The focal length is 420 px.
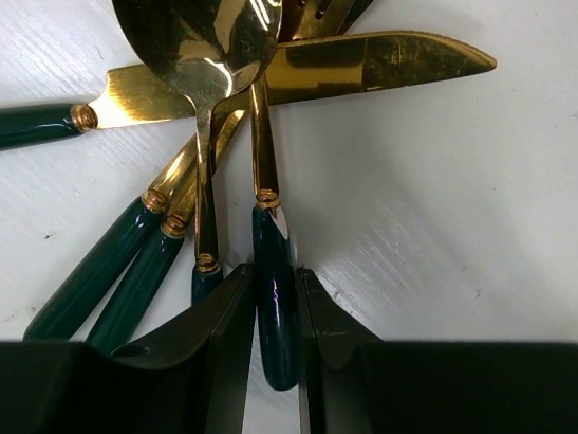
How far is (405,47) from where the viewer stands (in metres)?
0.110

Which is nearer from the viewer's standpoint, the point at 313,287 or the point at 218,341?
the point at 218,341

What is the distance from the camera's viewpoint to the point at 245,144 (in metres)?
0.129

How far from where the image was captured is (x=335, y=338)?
3.23 inches

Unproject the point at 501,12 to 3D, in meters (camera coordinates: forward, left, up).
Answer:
(0.113, -0.057, 0.055)

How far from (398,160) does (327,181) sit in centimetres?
2.3

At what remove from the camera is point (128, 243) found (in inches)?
5.31

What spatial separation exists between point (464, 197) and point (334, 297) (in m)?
0.058

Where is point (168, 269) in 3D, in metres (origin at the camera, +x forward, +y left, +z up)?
(0.143, 0.042, -0.018)

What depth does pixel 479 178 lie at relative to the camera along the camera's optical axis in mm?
133

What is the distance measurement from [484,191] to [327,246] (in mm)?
55

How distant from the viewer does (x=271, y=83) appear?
0.115 meters

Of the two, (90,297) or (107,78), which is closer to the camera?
(107,78)

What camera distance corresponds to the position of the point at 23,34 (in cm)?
11.6

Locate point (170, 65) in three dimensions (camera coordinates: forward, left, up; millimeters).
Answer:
(104, 29, 38)

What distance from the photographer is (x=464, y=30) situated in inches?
4.51

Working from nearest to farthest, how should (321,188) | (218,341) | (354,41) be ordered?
(218,341) < (354,41) < (321,188)

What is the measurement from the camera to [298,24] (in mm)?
109

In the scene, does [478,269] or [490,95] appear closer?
[490,95]

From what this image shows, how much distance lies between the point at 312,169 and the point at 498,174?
60 millimetres

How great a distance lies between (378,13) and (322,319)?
8.2 cm

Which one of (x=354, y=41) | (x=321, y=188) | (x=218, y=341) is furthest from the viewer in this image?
(x=321, y=188)

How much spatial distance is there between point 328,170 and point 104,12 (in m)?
0.077
